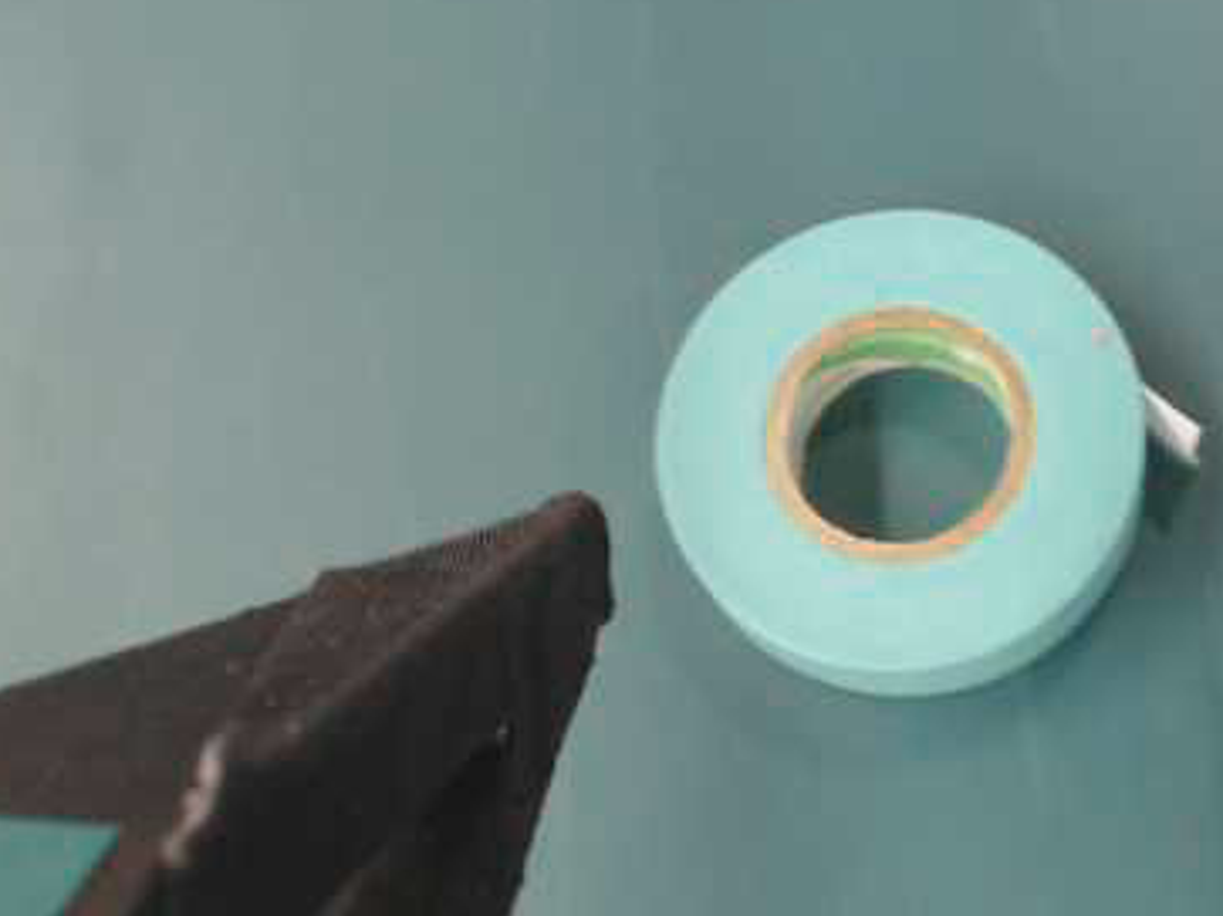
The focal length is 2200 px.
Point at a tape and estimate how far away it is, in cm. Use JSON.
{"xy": [880, 292], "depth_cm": 24.3}
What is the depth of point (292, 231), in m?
0.27
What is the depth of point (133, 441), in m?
0.26
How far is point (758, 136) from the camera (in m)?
0.26
